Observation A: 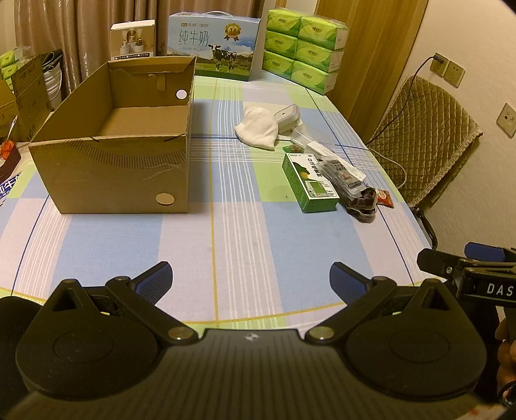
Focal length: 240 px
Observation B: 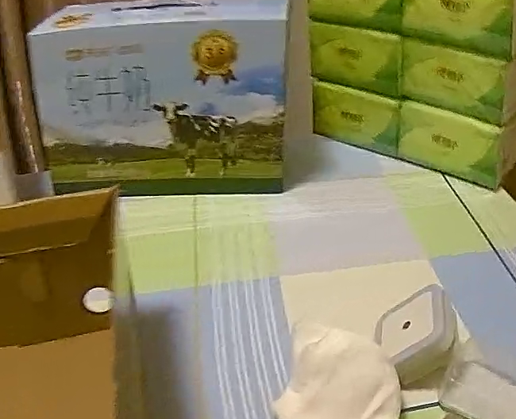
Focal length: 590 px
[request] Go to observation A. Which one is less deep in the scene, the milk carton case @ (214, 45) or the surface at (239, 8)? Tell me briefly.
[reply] Closer: the milk carton case @ (214, 45)
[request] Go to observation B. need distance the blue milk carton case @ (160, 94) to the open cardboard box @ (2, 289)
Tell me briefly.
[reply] ~26.7 centimetres
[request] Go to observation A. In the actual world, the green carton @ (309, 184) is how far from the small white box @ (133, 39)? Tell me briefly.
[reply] Just about 62.8 centimetres.
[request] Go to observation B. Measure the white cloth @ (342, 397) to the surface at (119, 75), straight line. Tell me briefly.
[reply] 40.4 centimetres or so.
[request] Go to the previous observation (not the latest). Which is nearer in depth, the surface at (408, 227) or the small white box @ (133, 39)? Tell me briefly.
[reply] The surface at (408, 227), by the look of it.
